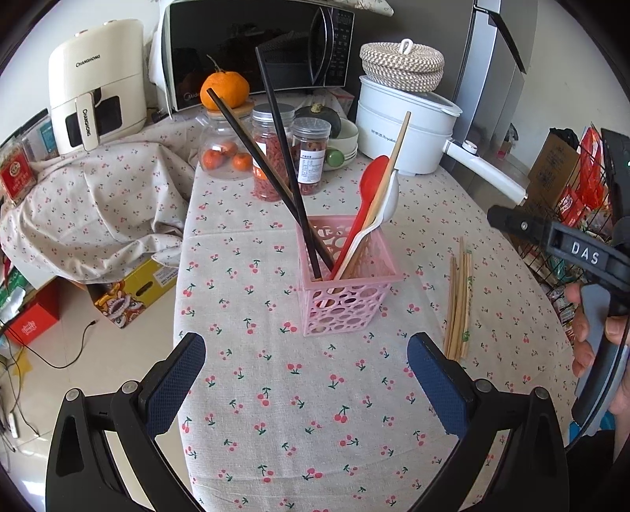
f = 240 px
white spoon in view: yes
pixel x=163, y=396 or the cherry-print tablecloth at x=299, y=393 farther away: the cherry-print tablecloth at x=299, y=393
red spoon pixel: x=369, y=185
